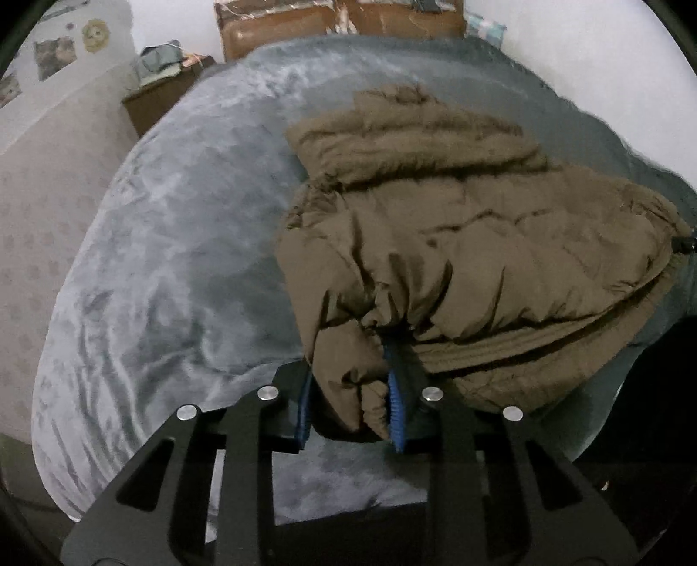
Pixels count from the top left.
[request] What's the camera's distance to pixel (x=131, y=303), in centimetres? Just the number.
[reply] 29.0
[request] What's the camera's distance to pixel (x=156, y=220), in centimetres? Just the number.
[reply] 38.7
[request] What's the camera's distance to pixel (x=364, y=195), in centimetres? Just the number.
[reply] 31.4
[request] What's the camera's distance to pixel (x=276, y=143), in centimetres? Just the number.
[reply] 49.6
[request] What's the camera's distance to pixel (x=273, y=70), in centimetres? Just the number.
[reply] 93.1
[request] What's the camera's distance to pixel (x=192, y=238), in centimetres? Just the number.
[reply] 34.9
